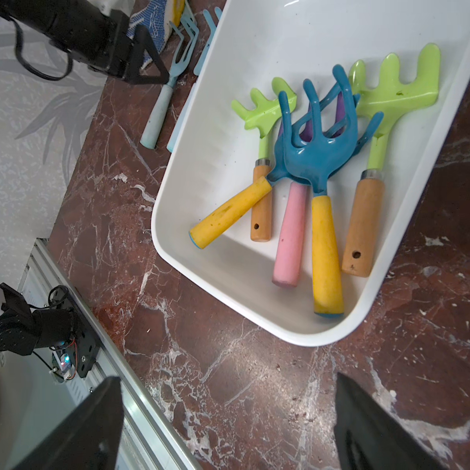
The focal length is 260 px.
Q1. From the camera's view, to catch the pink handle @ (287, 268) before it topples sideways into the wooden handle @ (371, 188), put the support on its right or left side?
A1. right

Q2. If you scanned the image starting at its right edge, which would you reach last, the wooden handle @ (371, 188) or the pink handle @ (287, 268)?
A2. the pink handle

